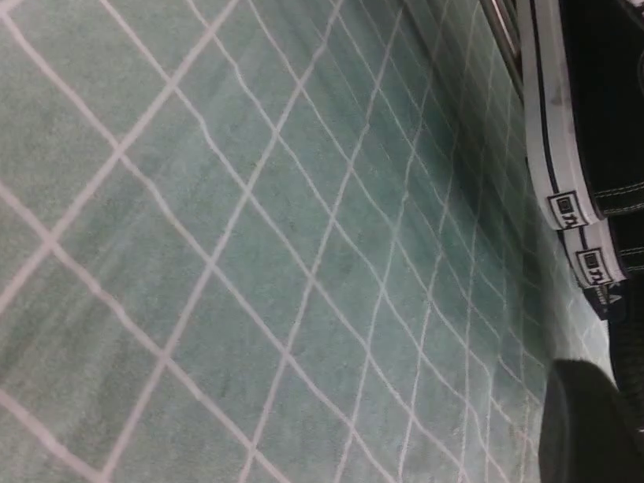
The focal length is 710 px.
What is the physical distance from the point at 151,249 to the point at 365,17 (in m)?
0.249

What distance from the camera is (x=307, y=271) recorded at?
28.9 cm

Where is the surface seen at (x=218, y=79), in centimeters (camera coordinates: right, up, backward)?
(-3.8, 6.0, -26.9)

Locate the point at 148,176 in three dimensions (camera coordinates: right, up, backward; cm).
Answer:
(-5.3, 2.0, -22.3)

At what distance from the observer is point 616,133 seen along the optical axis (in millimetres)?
360

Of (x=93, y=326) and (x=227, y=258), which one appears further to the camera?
(x=227, y=258)

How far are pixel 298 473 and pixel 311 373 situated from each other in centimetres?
3.8

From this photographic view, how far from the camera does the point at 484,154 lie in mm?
566

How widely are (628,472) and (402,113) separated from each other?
0.356m

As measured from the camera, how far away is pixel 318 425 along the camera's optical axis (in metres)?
0.269

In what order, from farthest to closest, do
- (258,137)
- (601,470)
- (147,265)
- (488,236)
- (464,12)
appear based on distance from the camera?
(464,12)
(488,236)
(258,137)
(147,265)
(601,470)

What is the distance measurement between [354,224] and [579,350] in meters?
0.447

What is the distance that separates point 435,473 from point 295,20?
8.88 inches

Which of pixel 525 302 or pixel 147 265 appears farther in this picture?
pixel 525 302

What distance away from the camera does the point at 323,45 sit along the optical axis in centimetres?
35.5

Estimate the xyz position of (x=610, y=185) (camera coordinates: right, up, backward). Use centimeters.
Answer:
(15.0, 2.9, -35.9)

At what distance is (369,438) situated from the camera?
0.298 meters

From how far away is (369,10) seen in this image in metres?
0.421

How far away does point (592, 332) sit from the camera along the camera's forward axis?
2.532ft

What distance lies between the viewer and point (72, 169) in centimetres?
19.9

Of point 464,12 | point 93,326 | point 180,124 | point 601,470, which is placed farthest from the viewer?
point 464,12

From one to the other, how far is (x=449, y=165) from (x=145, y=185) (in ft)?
0.967

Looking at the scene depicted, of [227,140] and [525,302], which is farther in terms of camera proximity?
[525,302]
